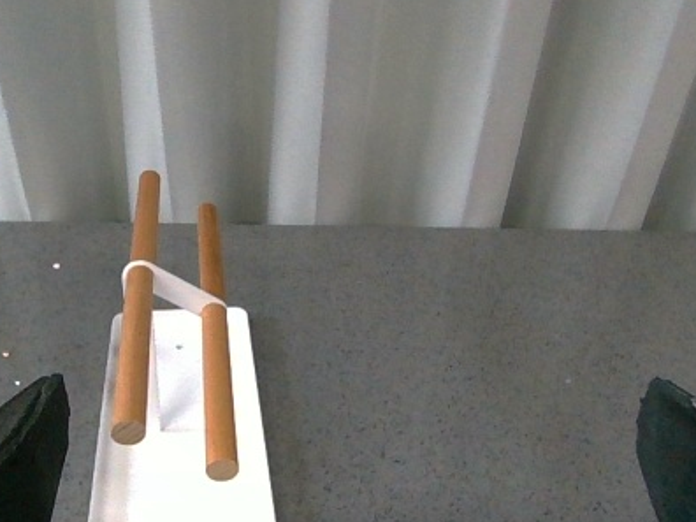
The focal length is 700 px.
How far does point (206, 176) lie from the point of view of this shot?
70 cm.
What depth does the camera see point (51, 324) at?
55 cm.
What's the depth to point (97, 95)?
67 cm.
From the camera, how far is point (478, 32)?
65 cm.
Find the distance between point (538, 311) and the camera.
63 cm.
